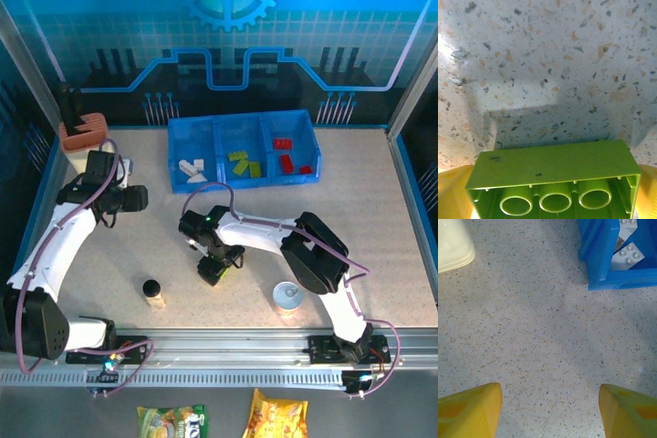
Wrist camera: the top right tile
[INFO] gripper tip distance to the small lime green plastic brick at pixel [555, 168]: 1in
